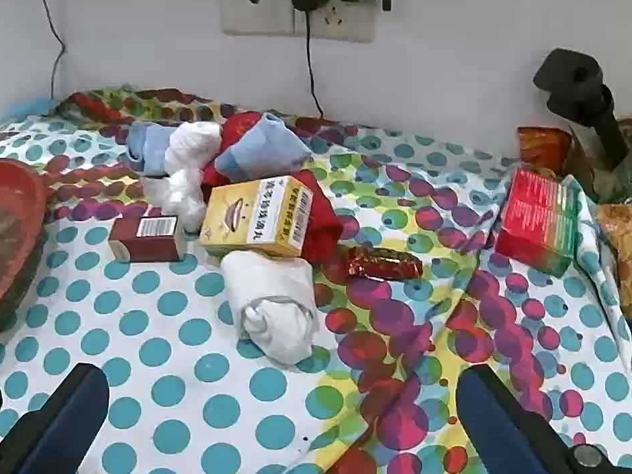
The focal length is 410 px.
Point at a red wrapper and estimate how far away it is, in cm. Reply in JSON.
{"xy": [385, 264], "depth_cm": 31.8}
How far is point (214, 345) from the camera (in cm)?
29.0
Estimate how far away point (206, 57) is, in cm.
46.5
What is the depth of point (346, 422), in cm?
22.8
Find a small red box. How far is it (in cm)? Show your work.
Position in the image: (148, 239)
Opposite edges: (145, 262), (147, 214)
Size in the image = sqrt((147 - 145)**2 + (262 - 214)**2) = 48 px
True size ~ 4.2 cm
Depth = focal length * true size / size in the image = 410 * 4.2 / 48 = 35.9 cm
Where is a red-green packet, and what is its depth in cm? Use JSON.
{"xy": [539, 222], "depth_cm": 32.2}
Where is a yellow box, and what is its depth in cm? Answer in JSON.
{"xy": [260, 217], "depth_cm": 29.3}
